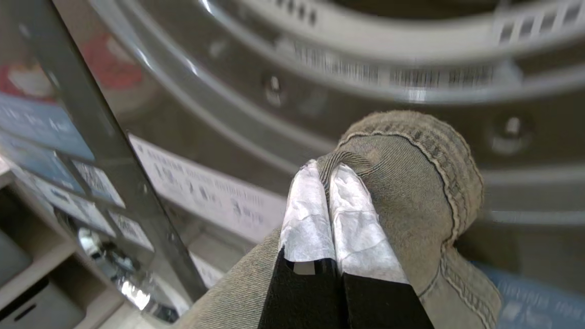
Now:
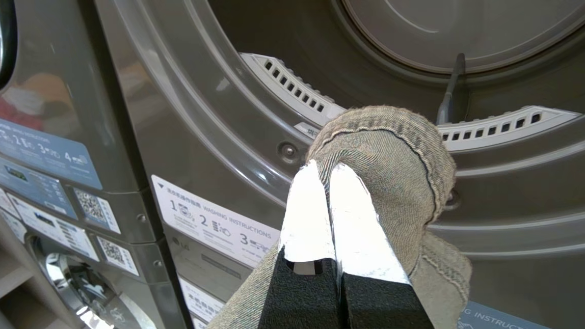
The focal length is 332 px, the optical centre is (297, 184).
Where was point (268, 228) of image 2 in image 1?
[259, 194]
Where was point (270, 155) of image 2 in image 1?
[250, 90]
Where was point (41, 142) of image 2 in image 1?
[26, 111]
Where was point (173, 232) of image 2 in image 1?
[167, 202]
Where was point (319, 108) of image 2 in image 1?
[311, 18]
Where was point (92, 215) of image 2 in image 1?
[96, 188]
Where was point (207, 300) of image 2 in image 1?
[217, 275]
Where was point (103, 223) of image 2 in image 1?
[108, 196]
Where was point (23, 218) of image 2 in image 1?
[46, 196]
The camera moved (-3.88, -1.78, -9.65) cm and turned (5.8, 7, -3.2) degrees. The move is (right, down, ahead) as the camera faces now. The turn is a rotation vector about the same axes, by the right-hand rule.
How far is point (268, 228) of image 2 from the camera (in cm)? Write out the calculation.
In image 1: (259, 194)
Lens distortion: small
Without the rotation = (259, 194) rotated by (-5.8, -7, 3.2) degrees = (215, 225)
Parallax in x = 215 − 268 = -53 px
Pixels from centre = 215 − 297 = -82 px
Depth = (focal length × move right − pixels from centre × move ahead) / parallax = (332 × (-3.88) − (-82) × (-9.65)) / (-53) = (-1288.16 − 791.3) / (-53) = -2079.46 / (-53) = 39.2 cm
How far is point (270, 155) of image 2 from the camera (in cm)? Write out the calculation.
In image 1: (250, 90)
Lens distortion: small
Without the rotation = (250, 90) rotated by (-5.8, -7, 3.2) degrees = (214, 120)
Parallax in x = 214 − 270 = -56 px
Pixels from centre = 214 − 297 = -83 px
Depth = (focal length × move right − pixels from centre × move ahead) / parallax = (332 × (-3.88) − (-83) × (-9.65)) / (-56) = (-1288.16 − 800.95) / (-56) = -2089.11 / (-56) = 37.3 cm
